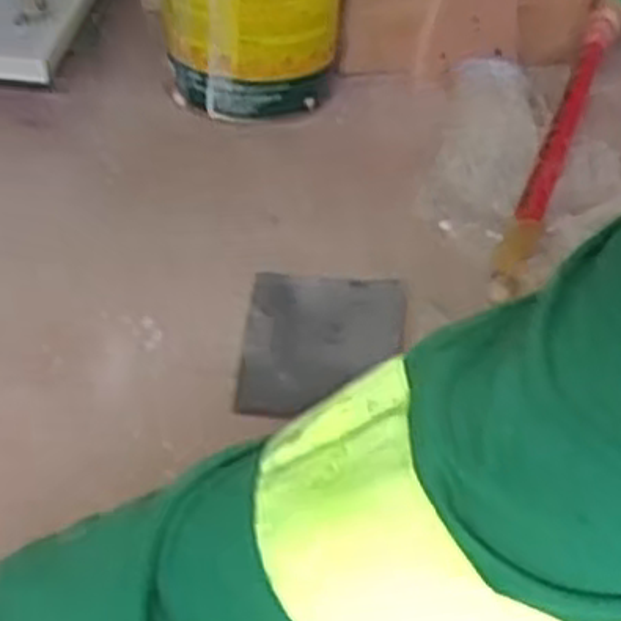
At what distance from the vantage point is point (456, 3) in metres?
1.02

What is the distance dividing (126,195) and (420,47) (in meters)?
0.34

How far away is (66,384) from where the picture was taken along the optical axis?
28.33 inches

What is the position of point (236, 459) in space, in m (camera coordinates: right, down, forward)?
(-0.021, 0.042, 0.311)

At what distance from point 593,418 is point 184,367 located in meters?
0.54

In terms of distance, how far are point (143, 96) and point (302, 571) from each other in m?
0.85

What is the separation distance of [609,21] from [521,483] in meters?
0.94

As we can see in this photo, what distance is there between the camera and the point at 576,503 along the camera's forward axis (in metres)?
0.23

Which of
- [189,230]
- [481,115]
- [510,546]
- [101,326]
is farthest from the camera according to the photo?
[481,115]

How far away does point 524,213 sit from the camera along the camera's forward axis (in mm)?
829

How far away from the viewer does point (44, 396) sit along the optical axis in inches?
27.93

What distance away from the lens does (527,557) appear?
0.23 metres

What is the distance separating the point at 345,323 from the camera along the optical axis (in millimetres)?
773

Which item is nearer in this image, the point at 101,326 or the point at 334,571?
the point at 334,571

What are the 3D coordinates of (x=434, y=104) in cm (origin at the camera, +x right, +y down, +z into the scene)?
(12.0, -19.9, 104.9)

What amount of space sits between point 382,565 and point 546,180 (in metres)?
0.67

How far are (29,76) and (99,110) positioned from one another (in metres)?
0.08

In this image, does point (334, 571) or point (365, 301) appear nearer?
point (334, 571)

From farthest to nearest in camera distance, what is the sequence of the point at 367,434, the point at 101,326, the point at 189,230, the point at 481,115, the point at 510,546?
the point at 481,115
the point at 189,230
the point at 101,326
the point at 367,434
the point at 510,546

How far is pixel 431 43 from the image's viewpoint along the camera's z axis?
1.05m

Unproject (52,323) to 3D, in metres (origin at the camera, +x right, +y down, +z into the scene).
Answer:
(-0.174, 0.009, 0.753)

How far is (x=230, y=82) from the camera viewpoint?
96.8 cm

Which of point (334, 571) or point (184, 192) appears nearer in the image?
point (334, 571)
